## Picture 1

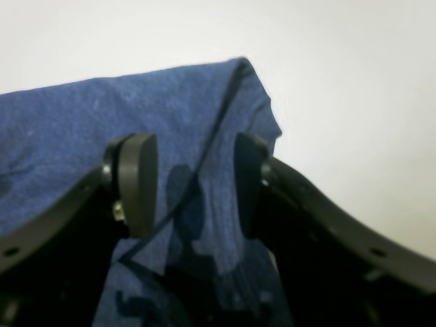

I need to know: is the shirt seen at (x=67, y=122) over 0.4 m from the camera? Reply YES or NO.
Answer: NO.
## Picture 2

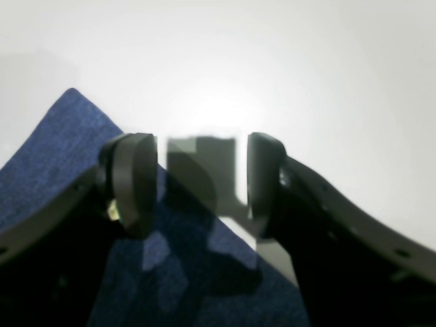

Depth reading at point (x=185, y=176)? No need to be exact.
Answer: 0.11 m.
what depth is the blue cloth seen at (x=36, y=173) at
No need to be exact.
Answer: 0.11 m.
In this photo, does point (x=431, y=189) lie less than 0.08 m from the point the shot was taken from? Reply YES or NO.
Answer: NO.
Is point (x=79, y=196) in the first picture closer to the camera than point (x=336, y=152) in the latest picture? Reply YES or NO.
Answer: YES.
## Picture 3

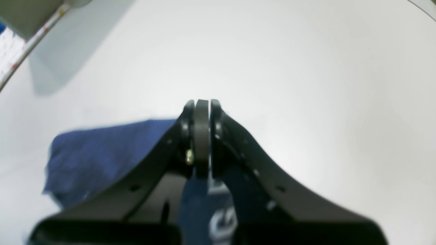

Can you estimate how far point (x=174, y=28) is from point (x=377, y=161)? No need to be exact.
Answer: 0.30 m.
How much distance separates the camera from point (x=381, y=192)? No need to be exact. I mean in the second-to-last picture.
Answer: 0.11 m.
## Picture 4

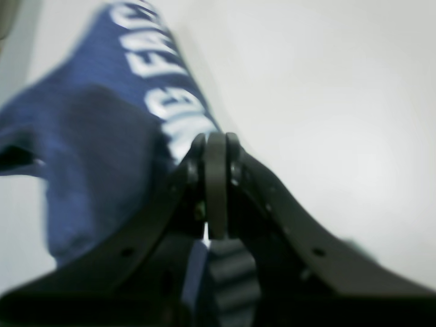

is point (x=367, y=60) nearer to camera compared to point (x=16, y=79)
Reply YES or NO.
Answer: YES.
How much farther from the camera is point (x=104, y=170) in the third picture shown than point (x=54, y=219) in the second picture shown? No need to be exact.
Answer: 0.16 m.
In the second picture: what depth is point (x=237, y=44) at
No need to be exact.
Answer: 0.10 m.
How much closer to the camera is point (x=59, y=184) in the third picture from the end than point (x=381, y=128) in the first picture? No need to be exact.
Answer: 0.05 m.
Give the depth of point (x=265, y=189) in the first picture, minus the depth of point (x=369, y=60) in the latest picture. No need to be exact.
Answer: -0.06 m.
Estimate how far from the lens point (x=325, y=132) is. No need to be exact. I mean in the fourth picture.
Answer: 0.15 m.
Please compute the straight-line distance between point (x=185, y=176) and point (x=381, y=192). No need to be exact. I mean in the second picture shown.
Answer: 0.08 m.
